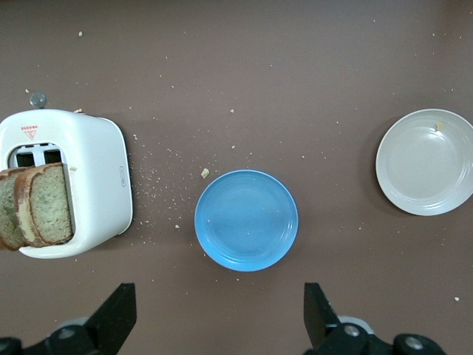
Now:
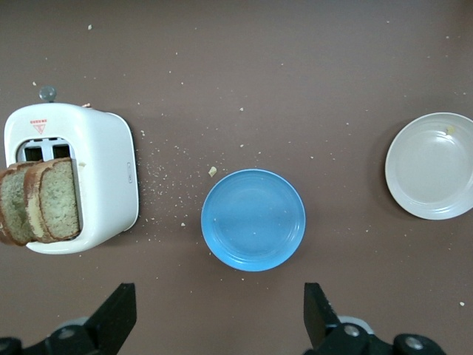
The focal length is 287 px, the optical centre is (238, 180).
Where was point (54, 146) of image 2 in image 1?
[45, 152]
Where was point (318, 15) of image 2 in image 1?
[305, 16]
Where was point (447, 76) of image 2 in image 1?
[435, 73]
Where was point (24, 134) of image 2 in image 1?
[15, 141]
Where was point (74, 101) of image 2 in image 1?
[65, 107]
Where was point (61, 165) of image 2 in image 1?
[52, 170]
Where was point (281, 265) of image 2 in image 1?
[275, 265]
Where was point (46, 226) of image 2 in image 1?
[37, 230]
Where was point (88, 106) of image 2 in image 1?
[79, 111]
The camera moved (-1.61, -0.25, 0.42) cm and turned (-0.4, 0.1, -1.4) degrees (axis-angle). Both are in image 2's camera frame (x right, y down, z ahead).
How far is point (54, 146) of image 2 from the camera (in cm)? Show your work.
Same point in image 1: (45, 152)
Lens distortion: small
With the camera's turn undone = (45, 152) rotated by (0.4, -0.1, 1.4) degrees = (45, 145)
Shift in x = 45 - 54 = -9 px, too small to triangulate
Depth: about 41.4 cm
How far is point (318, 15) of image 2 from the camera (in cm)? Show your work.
Same point in image 1: (305, 16)
Lens distortion: small
With the camera's turn undone = (305, 16) rotated by (0.4, -0.1, 1.4) degrees = (309, 15)
Shift in x = 309 - 318 = -9 px, too small to triangulate
Depth: about 52.8 cm
